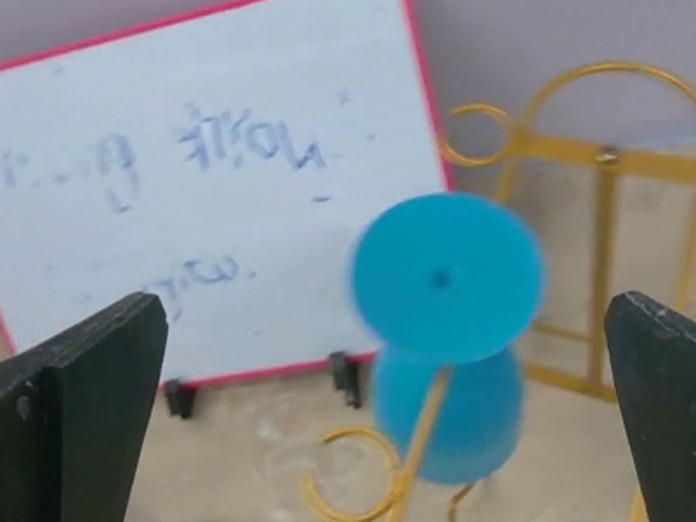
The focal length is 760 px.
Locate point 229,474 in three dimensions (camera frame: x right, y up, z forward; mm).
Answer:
(-98, -178, 646)

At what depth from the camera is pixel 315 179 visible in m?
0.579

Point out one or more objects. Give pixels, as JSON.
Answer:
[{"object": "rack", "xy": [608, 148]}, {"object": "blue glass", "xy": [446, 281]}]

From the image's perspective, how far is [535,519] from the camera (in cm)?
55.8

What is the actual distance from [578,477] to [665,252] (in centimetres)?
20.8

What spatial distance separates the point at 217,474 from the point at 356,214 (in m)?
0.253

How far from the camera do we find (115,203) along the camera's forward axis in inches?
24.34

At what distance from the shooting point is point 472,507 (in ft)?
1.889

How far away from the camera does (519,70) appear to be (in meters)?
0.612

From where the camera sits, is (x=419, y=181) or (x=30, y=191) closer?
(x=419, y=181)

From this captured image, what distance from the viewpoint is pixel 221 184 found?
59.5 centimetres

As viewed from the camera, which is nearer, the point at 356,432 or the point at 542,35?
the point at 542,35

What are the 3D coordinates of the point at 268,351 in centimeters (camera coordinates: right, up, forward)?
(-6.6, -7.5, 64.3)

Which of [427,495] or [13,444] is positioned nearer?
[13,444]

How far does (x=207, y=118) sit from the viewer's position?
1.893ft

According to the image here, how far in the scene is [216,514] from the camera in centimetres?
63.2

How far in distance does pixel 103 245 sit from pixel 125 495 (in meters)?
0.532

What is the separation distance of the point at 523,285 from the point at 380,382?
120 millimetres
